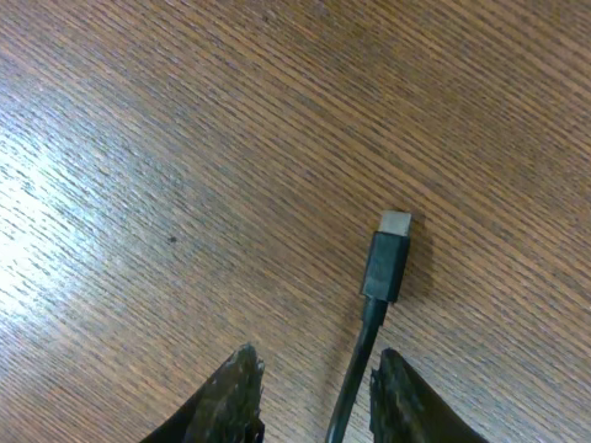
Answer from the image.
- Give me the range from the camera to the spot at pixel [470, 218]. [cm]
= 11.0
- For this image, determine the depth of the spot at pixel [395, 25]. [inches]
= 4.4
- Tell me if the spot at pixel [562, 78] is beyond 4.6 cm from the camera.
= yep
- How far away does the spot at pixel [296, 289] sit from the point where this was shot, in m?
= 0.121
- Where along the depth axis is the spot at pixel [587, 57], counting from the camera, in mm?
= 103
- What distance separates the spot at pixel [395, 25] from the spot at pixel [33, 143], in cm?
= 12.0
